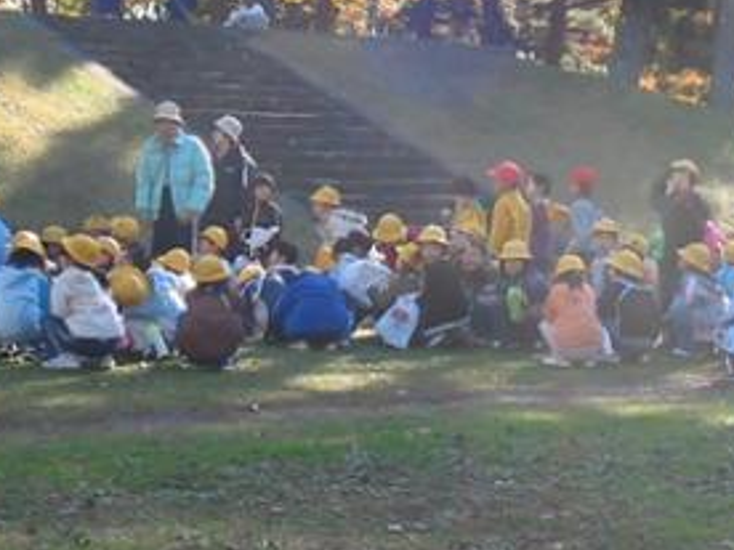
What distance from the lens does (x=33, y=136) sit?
19782mm

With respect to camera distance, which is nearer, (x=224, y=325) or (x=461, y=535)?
(x=461, y=535)

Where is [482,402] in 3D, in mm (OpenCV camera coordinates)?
(763, 840, 11456)

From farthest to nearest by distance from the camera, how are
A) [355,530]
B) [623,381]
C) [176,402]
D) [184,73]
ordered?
[184,73]
[623,381]
[176,402]
[355,530]

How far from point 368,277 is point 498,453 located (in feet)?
17.5

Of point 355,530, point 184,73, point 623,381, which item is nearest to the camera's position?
point 355,530

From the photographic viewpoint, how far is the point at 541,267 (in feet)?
49.0

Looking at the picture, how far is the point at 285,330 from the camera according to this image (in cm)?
1374

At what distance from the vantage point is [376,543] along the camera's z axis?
25.0 feet

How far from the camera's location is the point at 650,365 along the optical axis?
44.6 feet

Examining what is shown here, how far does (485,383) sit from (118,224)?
13.2ft

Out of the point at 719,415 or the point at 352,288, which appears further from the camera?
the point at 352,288

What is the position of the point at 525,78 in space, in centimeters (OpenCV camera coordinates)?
(247, -307, 2679)

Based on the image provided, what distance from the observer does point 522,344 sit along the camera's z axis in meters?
14.4

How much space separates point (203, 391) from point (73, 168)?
8459 millimetres

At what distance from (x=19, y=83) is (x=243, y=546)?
48.7 ft

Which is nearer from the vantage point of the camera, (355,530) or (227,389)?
(355,530)

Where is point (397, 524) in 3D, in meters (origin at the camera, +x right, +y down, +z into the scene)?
(0.14, 1.14, 7.94)

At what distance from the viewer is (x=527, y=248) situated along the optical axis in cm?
1461

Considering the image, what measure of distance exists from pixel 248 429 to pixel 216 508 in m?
2.01

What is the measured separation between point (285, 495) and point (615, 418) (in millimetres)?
3109

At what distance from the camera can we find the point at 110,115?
2092 cm

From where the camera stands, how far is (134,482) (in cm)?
834
